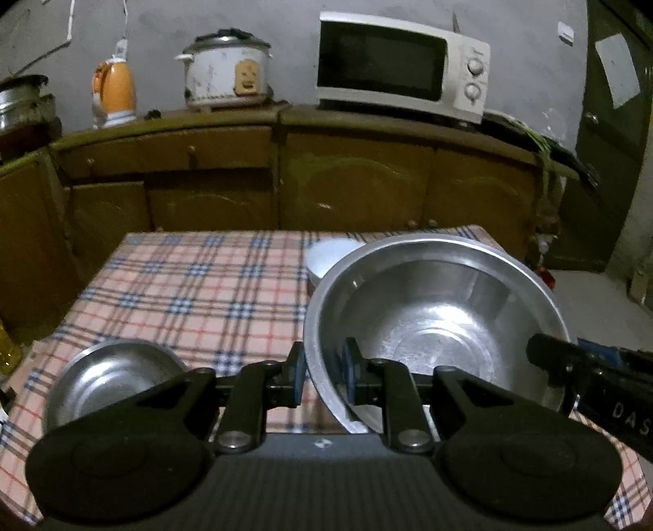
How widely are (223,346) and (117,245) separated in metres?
0.69

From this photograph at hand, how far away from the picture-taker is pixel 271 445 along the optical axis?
0.192 ft

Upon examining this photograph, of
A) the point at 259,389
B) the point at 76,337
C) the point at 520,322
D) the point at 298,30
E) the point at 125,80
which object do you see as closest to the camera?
the point at 259,389

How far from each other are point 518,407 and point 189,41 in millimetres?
1353

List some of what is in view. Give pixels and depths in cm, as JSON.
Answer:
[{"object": "large steel bowl", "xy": [433, 323], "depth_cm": 20.3}, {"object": "wooden cabinet", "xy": [351, 180], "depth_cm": 70.7}, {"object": "plaid table", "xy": [196, 286], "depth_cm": 47.4}, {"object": "orange kettle", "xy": [114, 92], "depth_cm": 62.6}, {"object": "microwave", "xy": [402, 68], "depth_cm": 60.4}, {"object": "rice cooker", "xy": [227, 72], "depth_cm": 66.2}]

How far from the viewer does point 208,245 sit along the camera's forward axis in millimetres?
578

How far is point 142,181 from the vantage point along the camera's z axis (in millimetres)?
690

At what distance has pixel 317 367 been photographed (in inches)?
5.61

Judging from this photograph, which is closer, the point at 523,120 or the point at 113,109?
the point at 113,109

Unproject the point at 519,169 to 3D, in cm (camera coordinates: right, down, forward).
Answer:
(52.3, -29.7, 66.1)

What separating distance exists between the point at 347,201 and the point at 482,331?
0.59 meters

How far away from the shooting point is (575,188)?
116.5cm

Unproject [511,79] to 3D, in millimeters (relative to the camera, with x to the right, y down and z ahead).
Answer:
(769, -827, 881)

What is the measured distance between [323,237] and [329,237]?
0.01m

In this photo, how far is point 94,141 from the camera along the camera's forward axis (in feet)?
2.00

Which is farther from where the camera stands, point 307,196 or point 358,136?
point 307,196

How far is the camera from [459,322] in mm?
197

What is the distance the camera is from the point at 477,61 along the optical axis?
562 millimetres
